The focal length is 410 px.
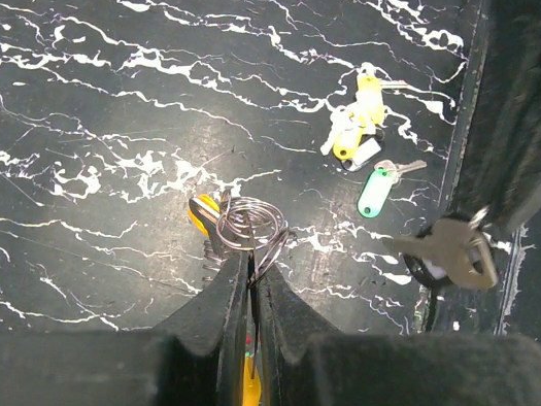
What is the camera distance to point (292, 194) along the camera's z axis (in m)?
0.377

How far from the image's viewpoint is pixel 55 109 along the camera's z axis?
36.2 centimetres

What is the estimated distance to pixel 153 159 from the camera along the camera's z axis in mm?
365

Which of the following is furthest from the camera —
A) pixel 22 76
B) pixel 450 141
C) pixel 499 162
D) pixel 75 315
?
pixel 450 141

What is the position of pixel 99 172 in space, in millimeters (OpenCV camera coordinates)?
(-153, -27, 356)

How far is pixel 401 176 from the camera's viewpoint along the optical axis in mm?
394

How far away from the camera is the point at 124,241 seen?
348 millimetres

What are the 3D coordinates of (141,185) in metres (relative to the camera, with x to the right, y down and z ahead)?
(-0.116, -0.015, 0.359)

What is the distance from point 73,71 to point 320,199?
0.852 feet

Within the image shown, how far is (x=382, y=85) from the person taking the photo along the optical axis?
411mm

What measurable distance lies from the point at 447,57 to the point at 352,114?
130mm

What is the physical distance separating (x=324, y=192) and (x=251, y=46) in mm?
160

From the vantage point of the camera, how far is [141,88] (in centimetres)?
37.7

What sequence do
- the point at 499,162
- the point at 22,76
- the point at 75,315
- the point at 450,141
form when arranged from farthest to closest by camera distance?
the point at 450,141
the point at 22,76
the point at 75,315
the point at 499,162

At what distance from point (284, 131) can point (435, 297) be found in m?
0.210

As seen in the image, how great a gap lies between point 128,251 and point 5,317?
0.113 metres

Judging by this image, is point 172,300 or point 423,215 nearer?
point 172,300

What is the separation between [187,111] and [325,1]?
186 millimetres

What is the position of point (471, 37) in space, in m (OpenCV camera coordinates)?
(0.213, -0.175, 0.437)

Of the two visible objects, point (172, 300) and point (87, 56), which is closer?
point (172, 300)

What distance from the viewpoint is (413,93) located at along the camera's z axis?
1.359 feet

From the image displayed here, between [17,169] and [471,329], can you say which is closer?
[17,169]

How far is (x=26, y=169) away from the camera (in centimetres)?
34.8
